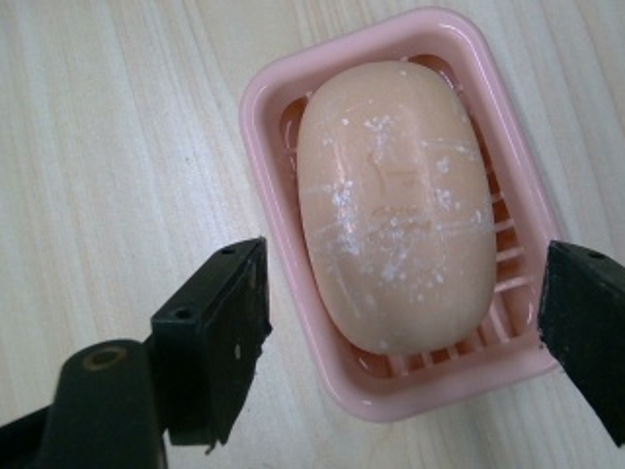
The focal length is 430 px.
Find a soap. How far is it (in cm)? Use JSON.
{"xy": [393, 202], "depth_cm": 12.1}
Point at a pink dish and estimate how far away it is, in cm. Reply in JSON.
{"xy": [272, 88], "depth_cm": 13.9}
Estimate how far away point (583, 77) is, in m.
0.163
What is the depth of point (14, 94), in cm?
18.3
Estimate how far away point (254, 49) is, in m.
0.175
